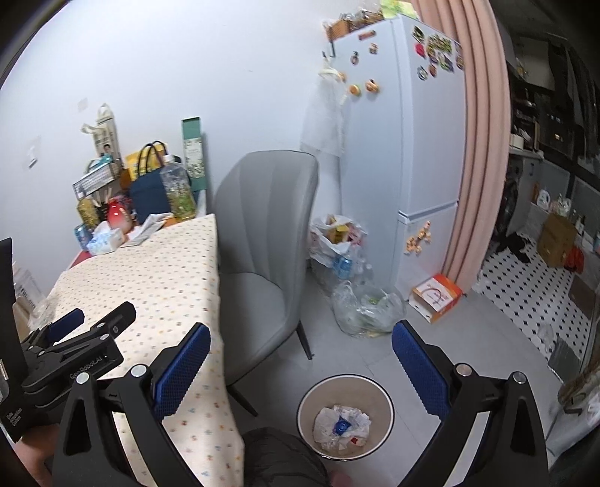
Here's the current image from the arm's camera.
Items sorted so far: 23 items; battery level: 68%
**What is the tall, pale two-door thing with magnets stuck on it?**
A fridge

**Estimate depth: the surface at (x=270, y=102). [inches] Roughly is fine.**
approximately 37 inches

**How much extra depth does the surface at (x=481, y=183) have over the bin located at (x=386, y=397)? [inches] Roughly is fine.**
approximately 14 inches

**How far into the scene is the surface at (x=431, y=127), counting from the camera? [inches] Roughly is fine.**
approximately 27 inches

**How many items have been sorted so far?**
So far, 23 items have been sorted.

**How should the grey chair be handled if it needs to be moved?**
Hold it firmly by the backrest and seat, and lift it rather than dragging it across the floor.

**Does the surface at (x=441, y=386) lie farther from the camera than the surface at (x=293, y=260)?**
no

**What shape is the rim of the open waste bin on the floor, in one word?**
Round

